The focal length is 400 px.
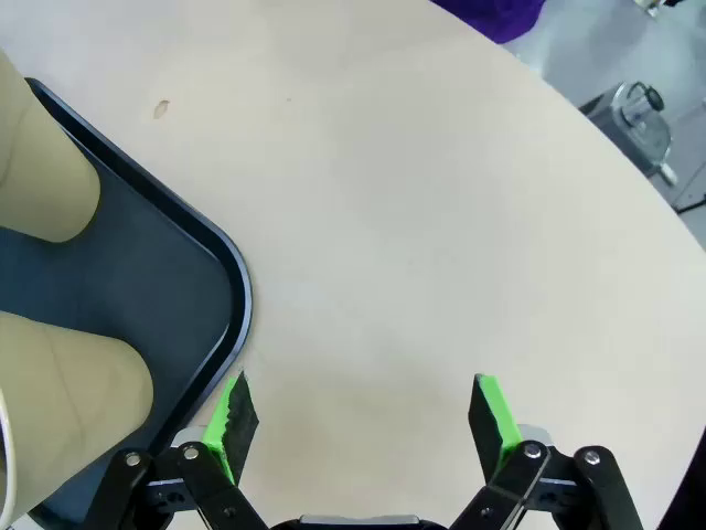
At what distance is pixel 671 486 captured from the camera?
268mm

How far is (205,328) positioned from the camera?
235 millimetres

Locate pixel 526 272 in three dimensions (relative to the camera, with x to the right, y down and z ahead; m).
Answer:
(0.124, -0.003, 0.278)

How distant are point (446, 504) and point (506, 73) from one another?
0.351 metres

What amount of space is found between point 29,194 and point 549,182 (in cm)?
35.9

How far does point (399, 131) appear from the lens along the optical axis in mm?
281

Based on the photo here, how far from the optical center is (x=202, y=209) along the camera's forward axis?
25.2 centimetres

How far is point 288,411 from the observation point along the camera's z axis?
0.239m

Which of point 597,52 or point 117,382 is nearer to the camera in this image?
point 117,382

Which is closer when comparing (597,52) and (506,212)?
(506,212)

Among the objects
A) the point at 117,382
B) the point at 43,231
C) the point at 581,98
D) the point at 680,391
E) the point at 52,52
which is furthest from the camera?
the point at 581,98

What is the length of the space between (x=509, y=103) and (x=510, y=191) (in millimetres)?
84

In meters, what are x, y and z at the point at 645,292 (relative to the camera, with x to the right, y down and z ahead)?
(0.257, 0.015, 0.294)

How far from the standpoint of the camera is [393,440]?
0.804 feet

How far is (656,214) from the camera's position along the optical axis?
1.020 ft

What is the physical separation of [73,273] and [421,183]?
25.4 cm

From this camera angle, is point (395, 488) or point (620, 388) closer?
point (395, 488)

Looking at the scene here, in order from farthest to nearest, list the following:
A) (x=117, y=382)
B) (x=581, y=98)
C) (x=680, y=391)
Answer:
(x=581, y=98)
(x=680, y=391)
(x=117, y=382)

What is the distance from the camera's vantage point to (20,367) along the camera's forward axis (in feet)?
0.309

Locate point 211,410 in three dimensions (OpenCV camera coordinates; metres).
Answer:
(-0.093, 0.085, 0.231)

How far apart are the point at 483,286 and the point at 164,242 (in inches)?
8.58

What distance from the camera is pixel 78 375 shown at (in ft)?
0.443

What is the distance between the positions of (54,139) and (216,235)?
119 millimetres
